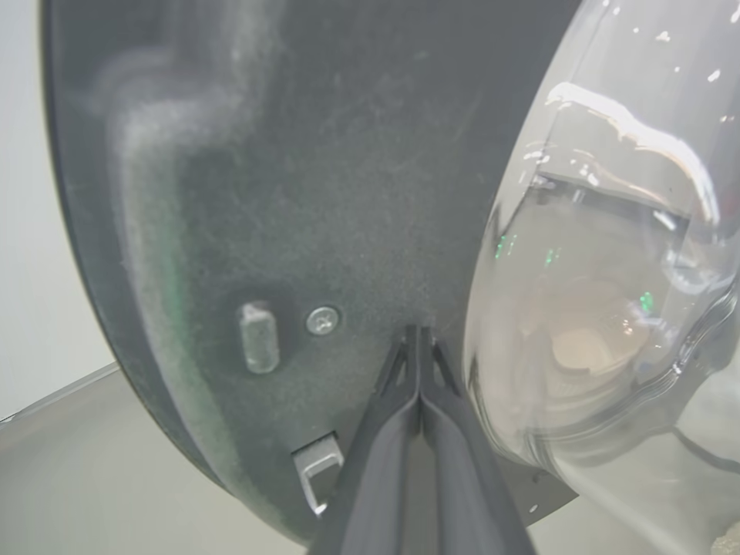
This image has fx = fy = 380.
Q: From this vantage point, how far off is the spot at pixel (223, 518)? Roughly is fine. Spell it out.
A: Nineteen inches.
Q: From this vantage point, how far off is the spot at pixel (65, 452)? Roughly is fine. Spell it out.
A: Twenty-three inches.
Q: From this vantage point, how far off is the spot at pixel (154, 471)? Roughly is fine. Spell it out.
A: Twenty-two inches.
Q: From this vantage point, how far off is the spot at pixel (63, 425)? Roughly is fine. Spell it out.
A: Twenty-four inches.
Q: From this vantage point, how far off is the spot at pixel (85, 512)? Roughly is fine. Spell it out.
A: Twenty inches.
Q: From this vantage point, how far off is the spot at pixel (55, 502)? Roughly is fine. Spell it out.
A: Twenty-one inches.
